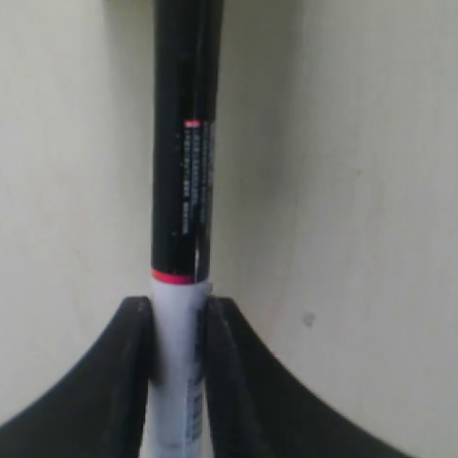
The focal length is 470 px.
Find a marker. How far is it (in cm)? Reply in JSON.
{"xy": [181, 201], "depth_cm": 9.8}
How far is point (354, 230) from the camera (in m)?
0.134
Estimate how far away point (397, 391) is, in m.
0.141
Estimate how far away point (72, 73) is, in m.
0.148
